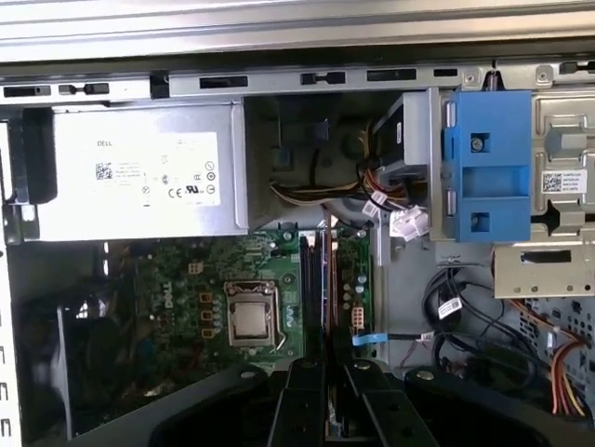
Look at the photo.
Q: If you measured from the camera, would pixel column 190, row 264 or pixel column 374, row 397 be closer?
A: pixel column 374, row 397
Q: Is pixel column 350, row 226 less than 20 cm away from where the picture was taken? Answer yes or no.
A: no
Q: Checking: how far is pixel column 87, row 408 from my camera right now?
A: 25.1 cm
Q: depth from camera for pixel column 333, row 211
A: 36.5 cm
